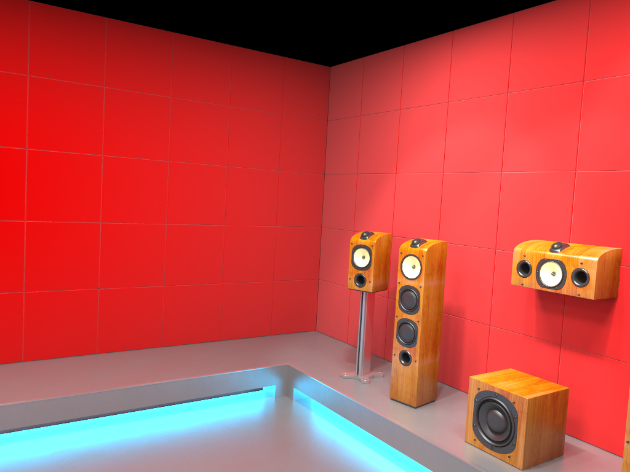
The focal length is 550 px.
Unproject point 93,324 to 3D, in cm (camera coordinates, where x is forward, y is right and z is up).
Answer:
(410, -167, -66)

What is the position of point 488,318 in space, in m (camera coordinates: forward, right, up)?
(3.57, 1.14, -0.54)

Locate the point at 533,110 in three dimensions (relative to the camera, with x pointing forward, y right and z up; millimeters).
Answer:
(3307, 1326, 759)

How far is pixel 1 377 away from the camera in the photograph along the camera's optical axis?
3.54m

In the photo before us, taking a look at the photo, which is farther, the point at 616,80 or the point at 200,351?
the point at 200,351

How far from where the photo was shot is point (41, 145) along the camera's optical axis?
3.81 m

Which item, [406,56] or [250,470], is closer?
[250,470]

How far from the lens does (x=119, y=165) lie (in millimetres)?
4108

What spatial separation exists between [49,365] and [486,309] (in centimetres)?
303

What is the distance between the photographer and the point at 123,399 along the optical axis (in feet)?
11.4

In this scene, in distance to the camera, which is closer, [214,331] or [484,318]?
[484,318]

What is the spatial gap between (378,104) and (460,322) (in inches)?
74.9

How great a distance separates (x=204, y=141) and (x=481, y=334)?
261cm

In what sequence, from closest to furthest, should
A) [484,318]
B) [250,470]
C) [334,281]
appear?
[250,470] < [484,318] < [334,281]

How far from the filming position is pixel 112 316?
418 centimetres

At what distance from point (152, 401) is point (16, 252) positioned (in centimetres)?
140

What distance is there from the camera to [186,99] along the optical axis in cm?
436

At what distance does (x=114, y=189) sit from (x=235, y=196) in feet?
3.30

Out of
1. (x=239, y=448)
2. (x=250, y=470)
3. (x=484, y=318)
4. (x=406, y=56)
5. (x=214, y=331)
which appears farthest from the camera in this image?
(x=214, y=331)

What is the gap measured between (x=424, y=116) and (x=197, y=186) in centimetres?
189

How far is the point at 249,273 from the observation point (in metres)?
4.80

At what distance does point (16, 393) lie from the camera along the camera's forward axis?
3.28m

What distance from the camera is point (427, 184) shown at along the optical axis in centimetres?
404
